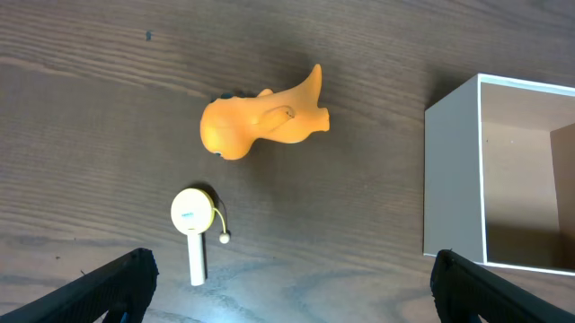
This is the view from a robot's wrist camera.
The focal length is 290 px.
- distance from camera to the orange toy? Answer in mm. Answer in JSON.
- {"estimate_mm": 288}
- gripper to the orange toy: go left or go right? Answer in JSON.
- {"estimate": "left"}
